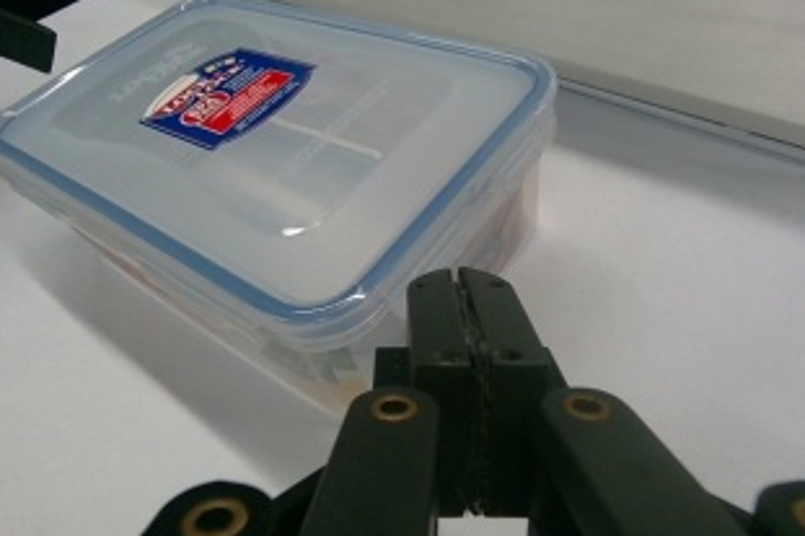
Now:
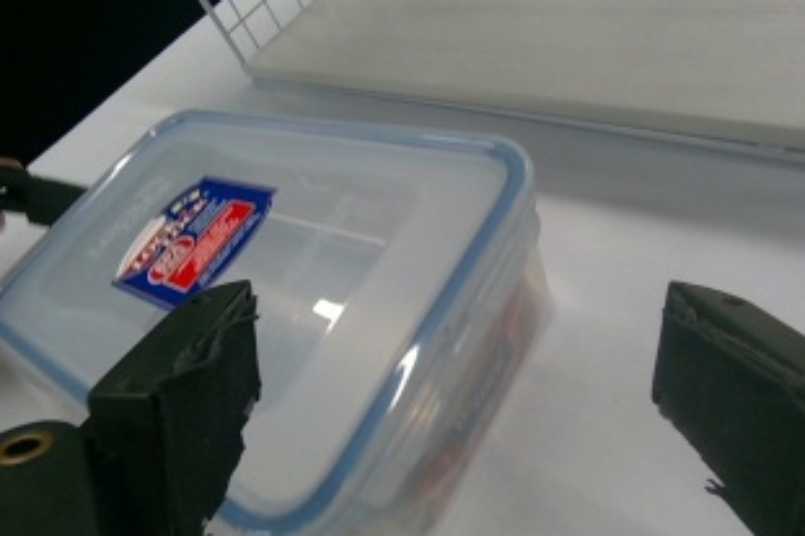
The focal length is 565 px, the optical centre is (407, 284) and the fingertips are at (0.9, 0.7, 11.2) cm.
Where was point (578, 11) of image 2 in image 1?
out of view
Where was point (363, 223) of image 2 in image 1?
[401, 101]
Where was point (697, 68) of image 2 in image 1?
[685, 55]
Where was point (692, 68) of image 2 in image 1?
[680, 55]
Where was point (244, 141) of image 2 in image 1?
[279, 25]
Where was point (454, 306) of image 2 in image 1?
[480, 171]
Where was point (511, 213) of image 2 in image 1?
[535, 111]
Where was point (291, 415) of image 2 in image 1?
[325, 236]
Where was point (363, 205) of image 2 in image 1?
[401, 88]
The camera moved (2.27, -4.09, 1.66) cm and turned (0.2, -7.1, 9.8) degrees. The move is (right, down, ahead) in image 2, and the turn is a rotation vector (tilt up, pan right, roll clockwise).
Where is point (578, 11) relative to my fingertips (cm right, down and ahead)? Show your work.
Match in image 1: out of view, so can't triangulate
Depth ≈ 28.4 cm
Right of the camera = (x - centre x) × depth / focal length = (578 - 407) × 28.4 / 565 = 8.6 cm
Down from the camera = (y - centre y) × depth / focal length = (11 - 284) × 28.4 / 565 = -13.7 cm
From the fingertips = (right, down, depth) - fingertips = (8.6, -13.7, 28.4) - (0.9, 0.7, 11.2) = (7.7, -14.4, 17.2) cm
Would the fingertips close on that exact spot? no
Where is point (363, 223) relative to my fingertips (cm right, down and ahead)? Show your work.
Match in image 1: (401, 101)
Lens distortion: small
With the camera's turn undone = (401, 101) rotated by (-0.2, 7.1, -9.8) degrees = (440, 100)
Parallax in y = 100 - 223 = -123 px
Pixels from centre = 100 - 284 = -184 px
Depth = (focal length × move down - pixels from centre × move ahead) / parallax = (565 × (-4.09) - (-184) × 1.66) / (-123) = (-2310.85 - (-305.44)) / (-123) = -2005.41 / (-123) = 16.3 cm
Right of the camera = (x - centre x) × depth / focal length = (363 - 407) × 16.3 / 565 = -1.3 cm
Down from the camera = (y - centre y) × depth / focal length = (223 - 284) × 16.3 / 565 = -1.8 cm
From the fingertips = (right, down, depth) - fingertips = (-1.3, -1.8, 16.3) - (0.9, 0.7, 11.2) = (-2.2, -2.5, 5.1) cm
Would the fingertips close on that exact spot? no
